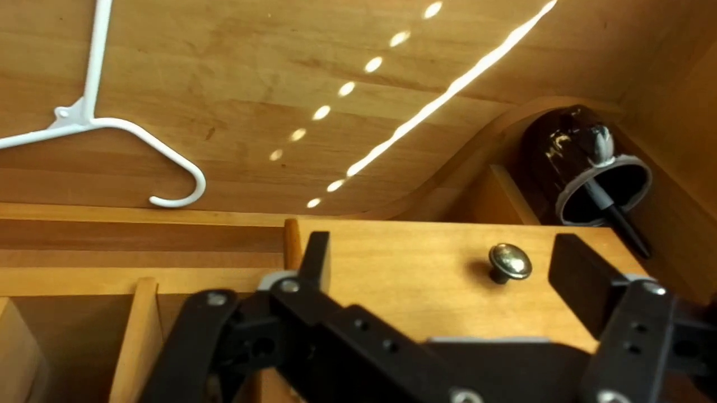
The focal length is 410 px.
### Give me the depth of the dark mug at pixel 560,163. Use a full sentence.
From the lens, the dark mug at pixel 560,163 is about 33.1 centimeters away.

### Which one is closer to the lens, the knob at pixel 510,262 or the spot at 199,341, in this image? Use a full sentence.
Of the knob at pixel 510,262 and the spot at 199,341, the camera is closer to the spot at 199,341.

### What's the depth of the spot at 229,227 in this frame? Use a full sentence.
Seen from the camera, the spot at 229,227 lies at a depth of 39.8 centimeters.

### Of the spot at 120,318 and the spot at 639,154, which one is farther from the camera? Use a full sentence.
Of the two, the spot at 639,154 and the spot at 120,318, the farther is the spot at 639,154.

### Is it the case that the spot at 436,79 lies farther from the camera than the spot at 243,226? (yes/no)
no

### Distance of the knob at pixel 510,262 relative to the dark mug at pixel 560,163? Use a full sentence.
In the real scene, the dark mug at pixel 560,163 and the knob at pixel 510,262 are separated by 16.4 centimeters, point to point.

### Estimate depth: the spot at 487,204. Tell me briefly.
The spot at 487,204 sits 39.9 centimeters from the camera.

